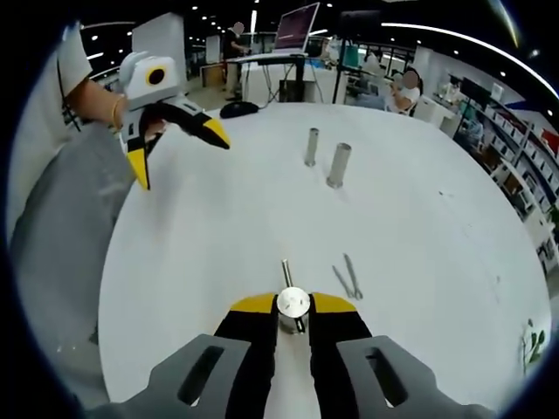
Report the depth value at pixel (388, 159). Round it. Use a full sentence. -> The estimated depth of pixel (388, 159) from the camera is 34cm.
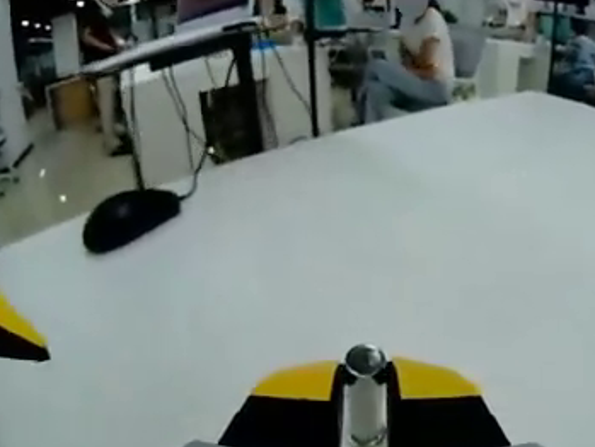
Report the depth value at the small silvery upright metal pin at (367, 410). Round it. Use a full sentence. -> The estimated depth of the small silvery upright metal pin at (367, 410) from the camera is 12cm.
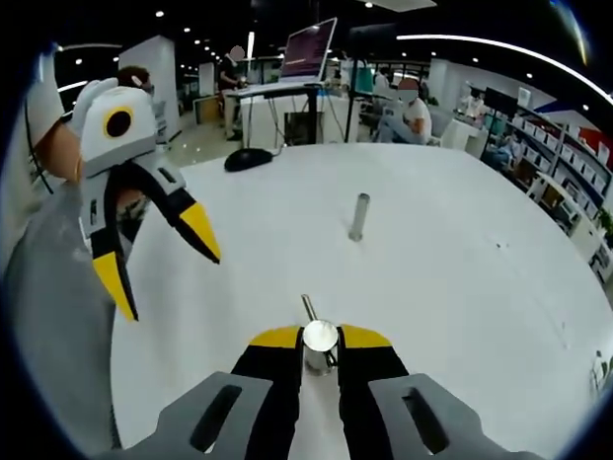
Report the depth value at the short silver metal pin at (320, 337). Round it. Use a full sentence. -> The estimated depth of the short silver metal pin at (320, 337) from the camera is 11cm.
